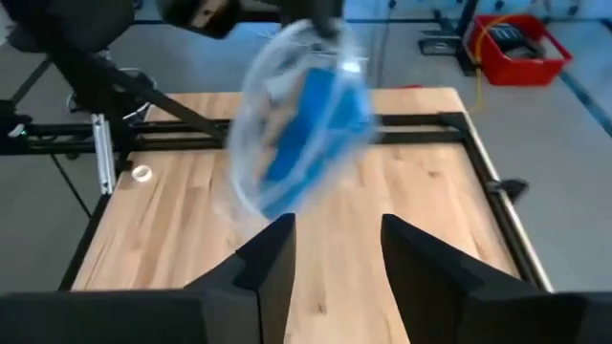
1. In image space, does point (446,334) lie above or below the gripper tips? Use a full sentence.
In the picture, point (446,334) is below the gripper tips.
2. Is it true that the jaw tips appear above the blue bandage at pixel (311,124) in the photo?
No.
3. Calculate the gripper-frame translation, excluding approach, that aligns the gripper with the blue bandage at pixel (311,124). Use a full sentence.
In the wrist camera view, aligning the jaws with the blue bandage at pixel (311,124) takes a move of 1.1 cm to the left and 2.2 cm up.
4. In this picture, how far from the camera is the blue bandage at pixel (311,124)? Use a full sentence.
The blue bandage at pixel (311,124) sits 16.6 cm from the camera.
